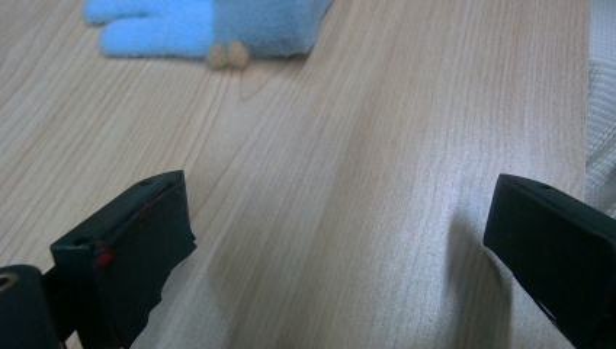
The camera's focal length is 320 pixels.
Prompt: distance from camera to point <90, 102>?
Response: 14.1 centimeters.

Prompt: Taking depth into account, what's the distance between point <581, 236> and point <44, 311>?
Response: 9.8 centimeters.

Prompt: Estimate the camera's range to point <265, 243>.
Response: 10.7 centimeters.

Prompt: Measure point <90, 102> to point <144, 135>, straight line.
Response: 3.6 centimeters.

Prompt: Along the viewing direction, how far away is point <144, 135>?
Response: 13.0 centimeters.

Prompt: Next: point <260, 138> or point <44, 311>, which is closer to the camera?
Response: Point <44, 311>.

Prompt: Where along the depth axis is point <151, 223>, counting from the camera?
Response: 7.2 centimeters.

